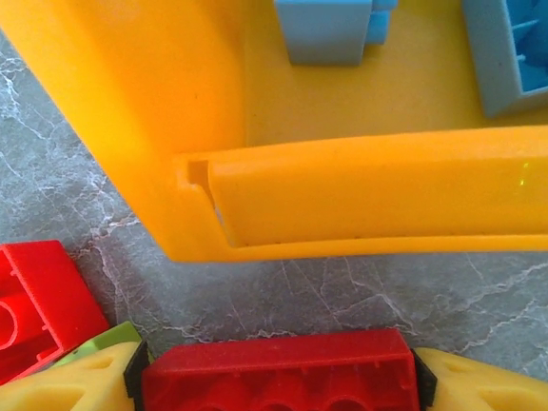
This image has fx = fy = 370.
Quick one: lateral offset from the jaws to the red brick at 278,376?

0.1 cm to the left

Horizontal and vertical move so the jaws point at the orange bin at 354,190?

1.2 cm to the right and 5.0 cm up

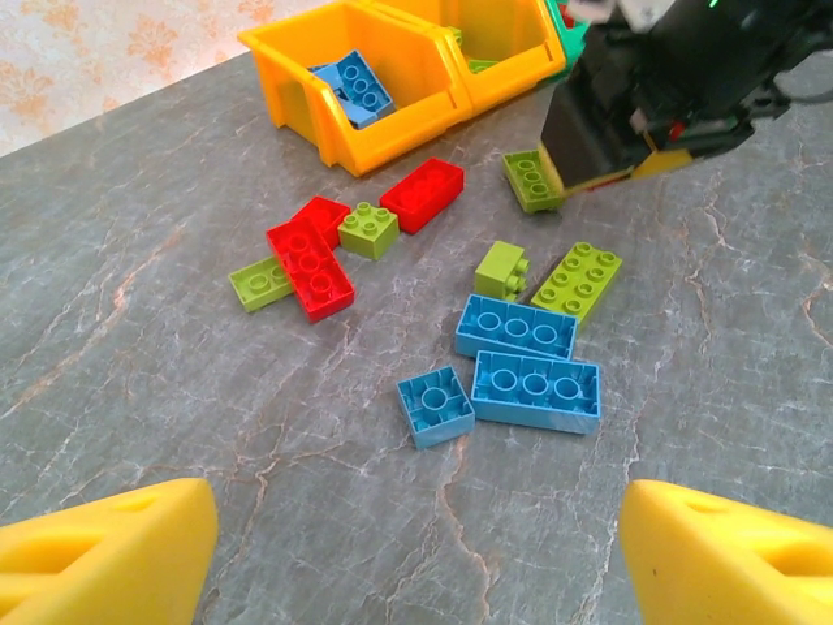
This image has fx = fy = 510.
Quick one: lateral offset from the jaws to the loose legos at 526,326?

6.2 cm to the right

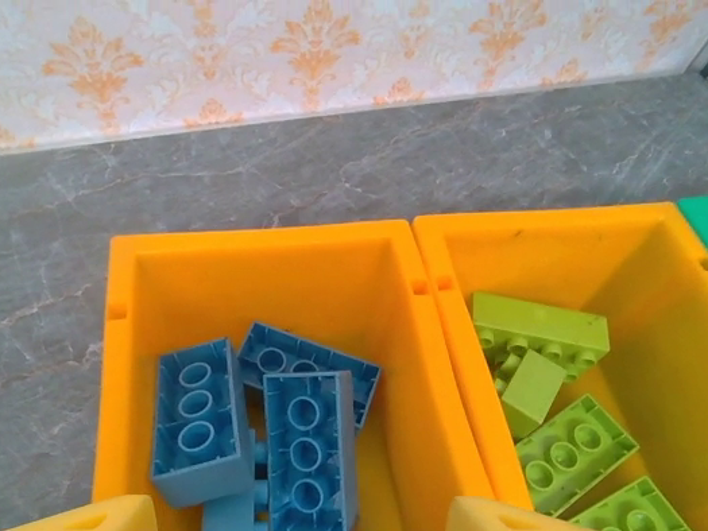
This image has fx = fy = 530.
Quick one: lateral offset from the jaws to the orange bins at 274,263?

1.1 cm to the left

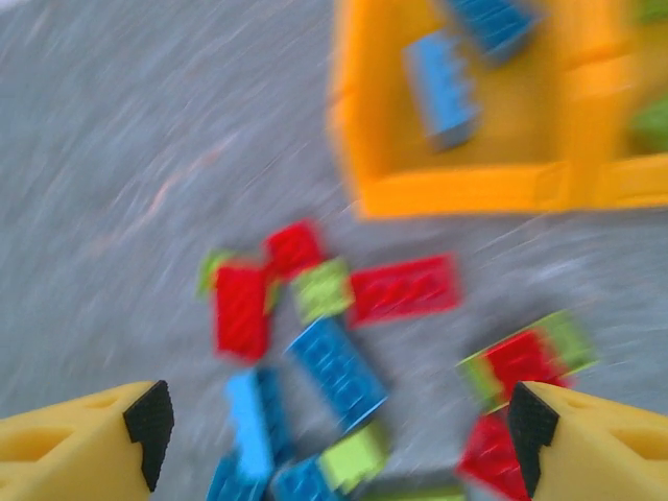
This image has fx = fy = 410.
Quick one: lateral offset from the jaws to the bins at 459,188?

6.6 cm to the right

